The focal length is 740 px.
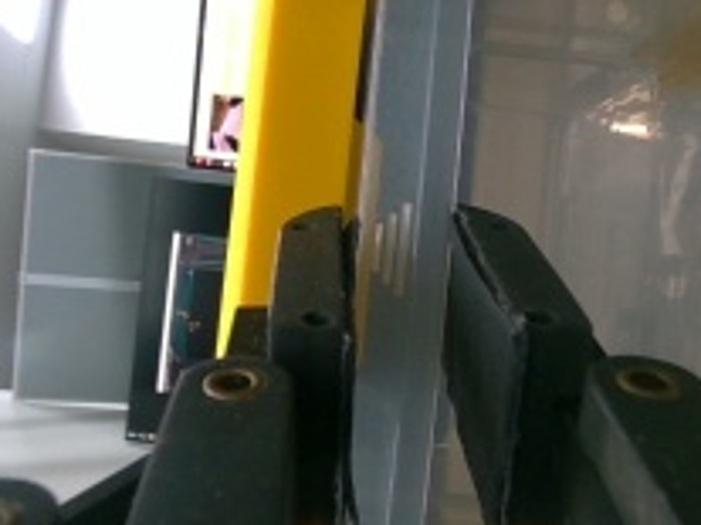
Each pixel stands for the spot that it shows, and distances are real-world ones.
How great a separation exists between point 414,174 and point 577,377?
31 mm

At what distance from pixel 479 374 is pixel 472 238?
1.7 centimetres

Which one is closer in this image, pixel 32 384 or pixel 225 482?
pixel 225 482

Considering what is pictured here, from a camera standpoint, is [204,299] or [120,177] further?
[120,177]

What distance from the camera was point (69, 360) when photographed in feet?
6.469

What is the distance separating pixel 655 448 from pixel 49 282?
6.652 feet

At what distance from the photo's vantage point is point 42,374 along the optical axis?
197.8cm

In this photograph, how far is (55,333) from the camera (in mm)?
1952

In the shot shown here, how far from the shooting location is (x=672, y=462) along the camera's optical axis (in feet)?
0.208

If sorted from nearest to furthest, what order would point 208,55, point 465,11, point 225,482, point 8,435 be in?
point 225,482, point 465,11, point 208,55, point 8,435

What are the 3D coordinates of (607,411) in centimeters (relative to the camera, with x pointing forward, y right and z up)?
(7.0, 2.4, -1.4)

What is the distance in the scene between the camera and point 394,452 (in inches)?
3.49

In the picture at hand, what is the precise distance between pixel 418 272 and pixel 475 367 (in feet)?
0.044

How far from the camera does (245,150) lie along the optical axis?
0.376ft

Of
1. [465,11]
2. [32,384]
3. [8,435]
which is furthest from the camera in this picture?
[32,384]

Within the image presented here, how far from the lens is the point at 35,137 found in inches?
137.71

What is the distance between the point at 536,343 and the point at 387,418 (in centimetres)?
2.2

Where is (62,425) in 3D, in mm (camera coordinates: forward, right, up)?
(1922, -758, -427)

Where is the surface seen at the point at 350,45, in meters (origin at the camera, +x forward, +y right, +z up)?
(0.112, 0.000, 0.033)

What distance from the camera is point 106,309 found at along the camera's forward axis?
6.377 feet

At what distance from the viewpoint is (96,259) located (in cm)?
190.2

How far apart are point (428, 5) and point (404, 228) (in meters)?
0.030

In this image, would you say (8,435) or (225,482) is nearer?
(225,482)
